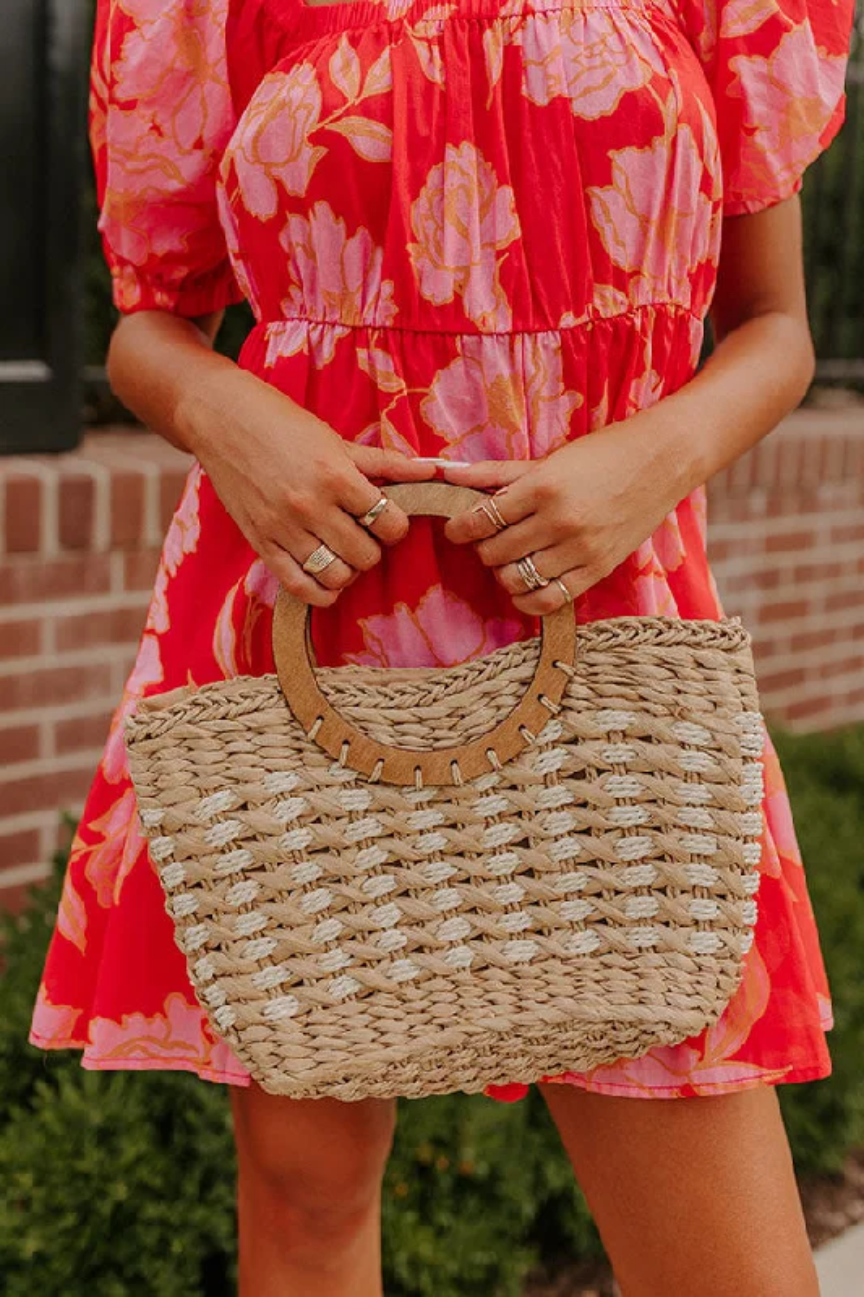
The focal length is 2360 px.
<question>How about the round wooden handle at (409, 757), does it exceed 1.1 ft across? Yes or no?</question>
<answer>no</answer>
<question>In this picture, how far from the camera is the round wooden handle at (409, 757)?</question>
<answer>4.6 ft</answer>
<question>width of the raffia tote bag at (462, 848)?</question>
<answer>1.2 ft</answer>
